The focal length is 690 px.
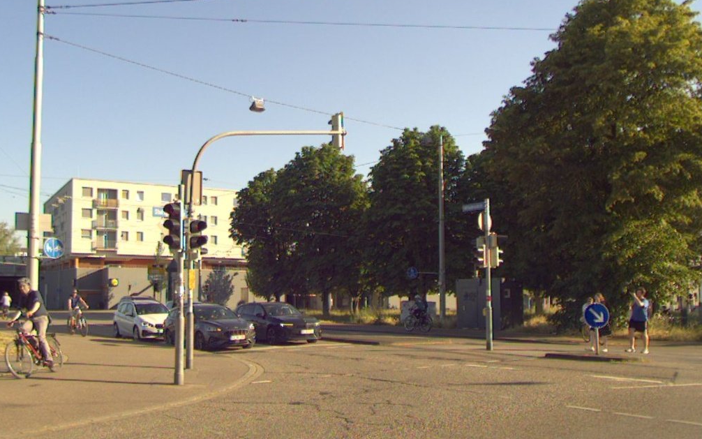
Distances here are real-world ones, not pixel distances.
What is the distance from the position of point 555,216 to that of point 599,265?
307 centimetres

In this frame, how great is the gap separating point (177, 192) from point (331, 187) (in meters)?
42.1

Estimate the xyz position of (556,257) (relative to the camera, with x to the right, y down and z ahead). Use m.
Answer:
(10.66, 1.96, 37.74)

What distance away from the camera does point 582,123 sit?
1282 inches

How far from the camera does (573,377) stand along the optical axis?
12.4 m

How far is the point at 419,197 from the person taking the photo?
48.4 metres

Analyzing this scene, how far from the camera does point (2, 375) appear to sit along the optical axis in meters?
11.6

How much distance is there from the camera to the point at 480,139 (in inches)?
1371

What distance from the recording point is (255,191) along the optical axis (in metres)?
60.3

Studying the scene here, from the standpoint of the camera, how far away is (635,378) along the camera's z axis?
1220cm

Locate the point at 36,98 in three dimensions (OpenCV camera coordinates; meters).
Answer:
(-9.21, -3.45, 19.36)

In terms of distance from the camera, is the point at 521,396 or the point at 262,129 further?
the point at 262,129

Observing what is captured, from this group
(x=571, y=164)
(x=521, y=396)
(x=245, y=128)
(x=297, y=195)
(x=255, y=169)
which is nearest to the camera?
(x=521, y=396)

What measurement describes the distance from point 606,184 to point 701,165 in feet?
14.0

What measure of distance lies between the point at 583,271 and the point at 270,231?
96.6 ft

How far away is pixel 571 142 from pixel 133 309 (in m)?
22.2

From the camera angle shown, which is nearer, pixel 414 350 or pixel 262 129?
pixel 262 129

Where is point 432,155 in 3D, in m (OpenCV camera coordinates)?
(5.50, -4.24, 49.29)

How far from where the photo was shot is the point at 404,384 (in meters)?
11.6

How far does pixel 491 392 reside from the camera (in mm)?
10691

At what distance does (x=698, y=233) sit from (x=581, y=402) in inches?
1208

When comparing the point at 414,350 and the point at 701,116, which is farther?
the point at 701,116

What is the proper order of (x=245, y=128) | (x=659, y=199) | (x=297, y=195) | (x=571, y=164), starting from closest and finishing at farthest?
1. (x=245, y=128)
2. (x=571, y=164)
3. (x=659, y=199)
4. (x=297, y=195)
